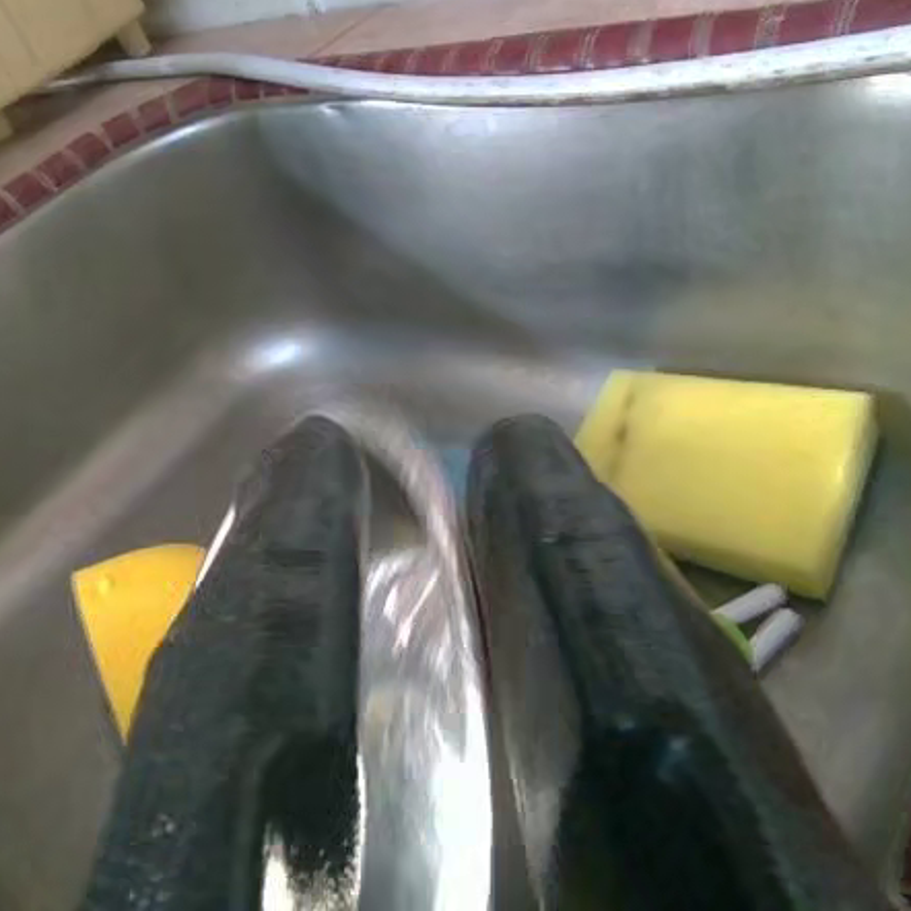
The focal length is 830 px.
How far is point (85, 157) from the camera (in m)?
0.404
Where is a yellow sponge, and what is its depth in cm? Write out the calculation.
Pixel: (743, 473)
Opposite edges: (586, 420), (856, 501)
Apparent size = √((856 - 586)² + (501 - 420)²) = 282 px
Real size ≈ 9.1 cm
Depth = focal length · real size / apparent size = 830 · 9.1 / 282 = 26.8 cm
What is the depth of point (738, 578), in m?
0.269
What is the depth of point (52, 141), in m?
0.421
